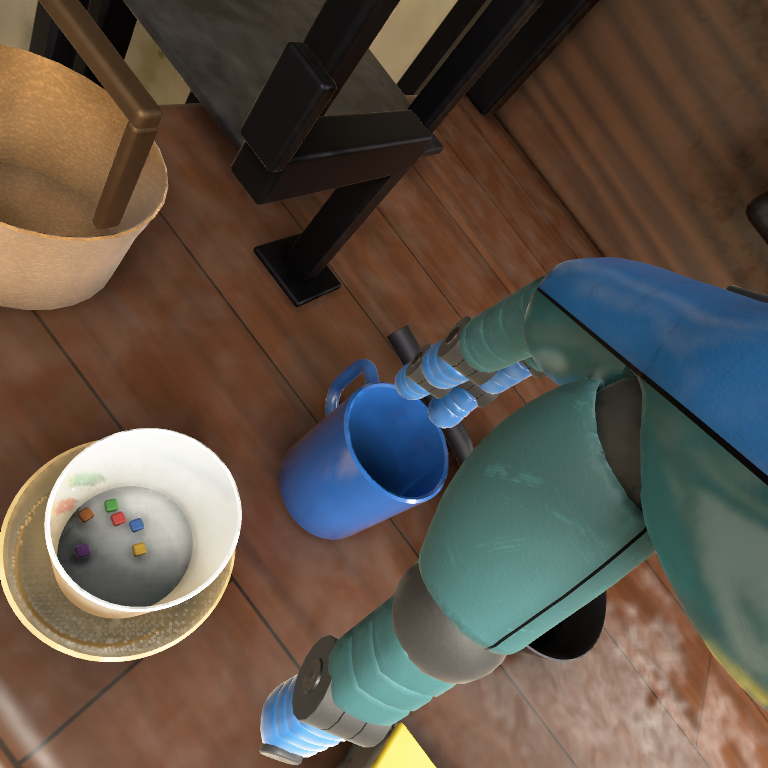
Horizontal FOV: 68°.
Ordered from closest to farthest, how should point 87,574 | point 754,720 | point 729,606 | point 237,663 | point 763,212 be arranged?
point 729,606
point 87,574
point 237,663
point 754,720
point 763,212

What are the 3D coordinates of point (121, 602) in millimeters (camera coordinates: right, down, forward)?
(-146, 122, 315)

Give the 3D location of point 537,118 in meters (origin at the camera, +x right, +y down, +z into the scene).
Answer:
(0.281, -0.485, 1.032)

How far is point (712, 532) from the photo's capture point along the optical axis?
6.2 cm

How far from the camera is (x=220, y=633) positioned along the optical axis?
35.8 cm

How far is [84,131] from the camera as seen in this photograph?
1.337 ft

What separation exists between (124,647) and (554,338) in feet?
0.944

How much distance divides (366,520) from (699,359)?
34.1 centimetres

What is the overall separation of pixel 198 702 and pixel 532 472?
1.090ft

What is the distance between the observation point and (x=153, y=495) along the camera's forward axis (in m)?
0.347

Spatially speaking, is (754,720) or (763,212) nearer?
(754,720)

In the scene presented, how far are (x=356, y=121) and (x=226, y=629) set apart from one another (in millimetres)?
341

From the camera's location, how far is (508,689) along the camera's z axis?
0.472 meters

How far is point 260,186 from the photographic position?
0.327m

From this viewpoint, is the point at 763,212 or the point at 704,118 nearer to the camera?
the point at 763,212

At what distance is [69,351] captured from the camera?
1.261ft

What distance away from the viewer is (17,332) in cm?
37.0

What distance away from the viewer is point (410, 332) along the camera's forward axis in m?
0.500

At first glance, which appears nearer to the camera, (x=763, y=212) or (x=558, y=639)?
(x=558, y=639)

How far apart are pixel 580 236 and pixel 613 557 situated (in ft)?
3.529

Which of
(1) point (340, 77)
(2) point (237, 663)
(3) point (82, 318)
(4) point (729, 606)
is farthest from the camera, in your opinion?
(1) point (340, 77)

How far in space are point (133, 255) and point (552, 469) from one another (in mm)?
447

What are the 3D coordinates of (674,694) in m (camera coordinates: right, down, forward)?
(0.308, 0.329, 0.598)
